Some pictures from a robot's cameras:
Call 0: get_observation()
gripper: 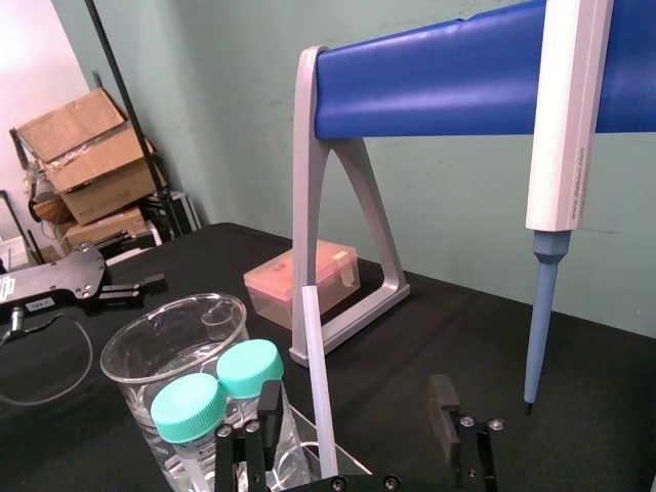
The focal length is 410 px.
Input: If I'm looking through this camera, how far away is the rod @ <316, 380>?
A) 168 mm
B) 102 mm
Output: A
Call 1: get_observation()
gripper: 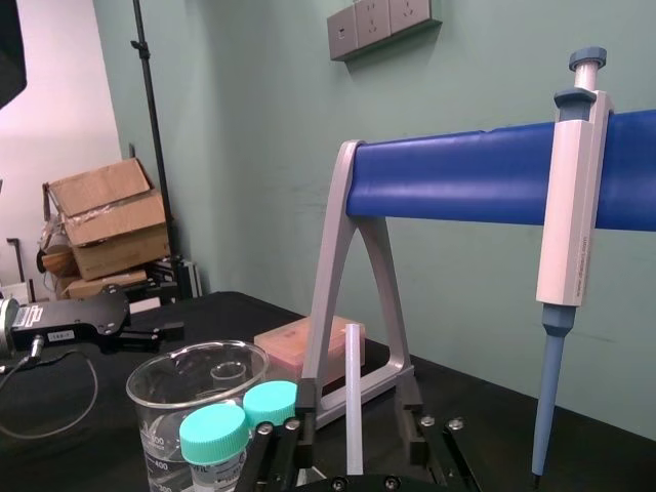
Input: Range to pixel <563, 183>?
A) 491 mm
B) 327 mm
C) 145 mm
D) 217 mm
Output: D
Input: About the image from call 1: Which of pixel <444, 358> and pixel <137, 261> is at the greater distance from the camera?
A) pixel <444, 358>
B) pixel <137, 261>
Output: B
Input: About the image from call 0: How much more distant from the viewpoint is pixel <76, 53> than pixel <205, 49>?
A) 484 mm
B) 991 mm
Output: B
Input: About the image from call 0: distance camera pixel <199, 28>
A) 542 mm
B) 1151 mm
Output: B
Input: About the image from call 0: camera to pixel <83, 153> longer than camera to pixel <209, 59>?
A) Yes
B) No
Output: A
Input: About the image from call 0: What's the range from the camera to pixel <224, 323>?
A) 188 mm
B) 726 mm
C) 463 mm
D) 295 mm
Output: D
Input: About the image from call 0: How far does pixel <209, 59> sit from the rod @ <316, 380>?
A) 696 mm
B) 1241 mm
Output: B
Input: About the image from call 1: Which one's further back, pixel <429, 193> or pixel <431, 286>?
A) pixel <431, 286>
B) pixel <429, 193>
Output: A
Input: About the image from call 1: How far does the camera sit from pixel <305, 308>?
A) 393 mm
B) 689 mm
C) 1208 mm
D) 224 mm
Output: C
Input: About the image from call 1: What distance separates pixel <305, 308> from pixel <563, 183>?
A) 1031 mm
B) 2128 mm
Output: A
